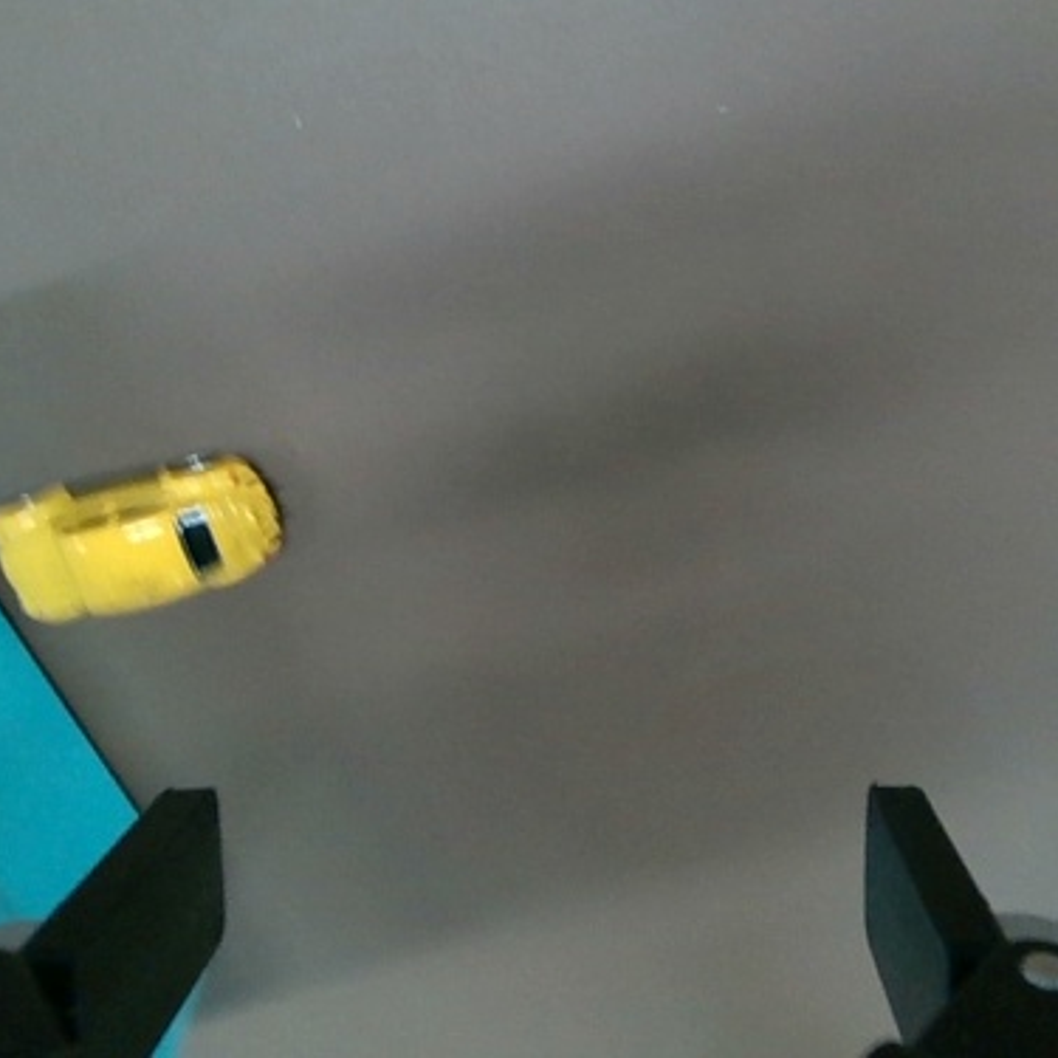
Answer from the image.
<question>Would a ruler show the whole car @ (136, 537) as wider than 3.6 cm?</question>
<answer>yes</answer>
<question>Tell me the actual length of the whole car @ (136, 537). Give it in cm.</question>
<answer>10.3</answer>
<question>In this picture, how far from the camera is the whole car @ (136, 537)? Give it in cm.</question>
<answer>39.3</answer>
